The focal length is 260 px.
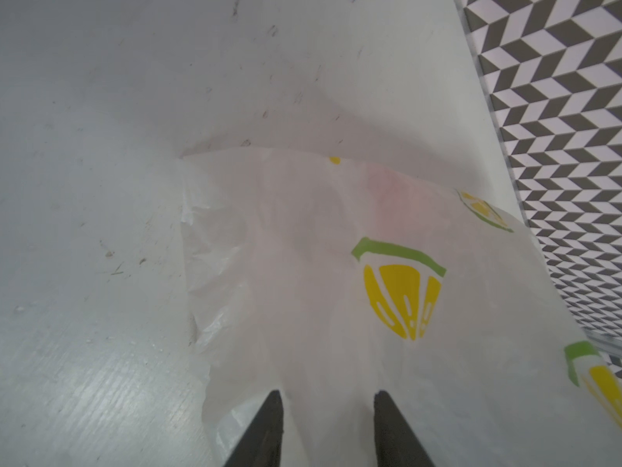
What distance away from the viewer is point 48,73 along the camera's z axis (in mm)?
127

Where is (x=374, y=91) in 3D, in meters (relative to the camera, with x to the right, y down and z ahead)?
(0.055, -0.112, 0.230)

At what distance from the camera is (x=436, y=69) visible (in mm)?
268

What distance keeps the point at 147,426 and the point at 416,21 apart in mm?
366

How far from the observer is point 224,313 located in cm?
17.8

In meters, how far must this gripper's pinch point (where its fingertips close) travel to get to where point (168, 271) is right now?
0.12

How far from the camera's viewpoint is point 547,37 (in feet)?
0.85

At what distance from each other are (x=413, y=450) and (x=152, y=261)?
15.8cm

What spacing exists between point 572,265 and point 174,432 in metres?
0.66

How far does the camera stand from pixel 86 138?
0.14 m

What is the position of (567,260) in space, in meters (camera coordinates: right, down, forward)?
(0.475, 0.047, 0.470)

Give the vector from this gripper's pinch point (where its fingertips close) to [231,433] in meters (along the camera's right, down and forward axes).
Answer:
(-0.063, 0.087, 0.103)

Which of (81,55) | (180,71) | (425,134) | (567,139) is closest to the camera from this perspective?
(81,55)

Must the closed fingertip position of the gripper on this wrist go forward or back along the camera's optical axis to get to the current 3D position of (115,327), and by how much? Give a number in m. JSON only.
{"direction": "forward", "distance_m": 0.062}

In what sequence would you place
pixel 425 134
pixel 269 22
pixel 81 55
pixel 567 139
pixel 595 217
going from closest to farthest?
1. pixel 81 55
2. pixel 269 22
3. pixel 425 134
4. pixel 567 139
5. pixel 595 217

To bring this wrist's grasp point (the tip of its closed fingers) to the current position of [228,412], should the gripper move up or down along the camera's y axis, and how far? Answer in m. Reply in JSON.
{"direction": "down", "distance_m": 0.070}

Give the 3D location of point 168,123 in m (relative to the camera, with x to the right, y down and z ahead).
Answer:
(-0.079, -0.057, 0.153)

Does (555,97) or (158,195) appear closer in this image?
(158,195)

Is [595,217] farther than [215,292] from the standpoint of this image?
Yes

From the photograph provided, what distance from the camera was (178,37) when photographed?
151mm

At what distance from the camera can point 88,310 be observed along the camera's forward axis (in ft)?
0.47

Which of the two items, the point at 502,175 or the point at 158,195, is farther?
the point at 502,175

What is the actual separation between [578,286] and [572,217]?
8.56 inches

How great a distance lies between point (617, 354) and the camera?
0.62 metres

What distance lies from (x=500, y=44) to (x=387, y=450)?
1.206 ft

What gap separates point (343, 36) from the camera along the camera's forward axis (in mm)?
206

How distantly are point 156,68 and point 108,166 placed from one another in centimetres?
5.5
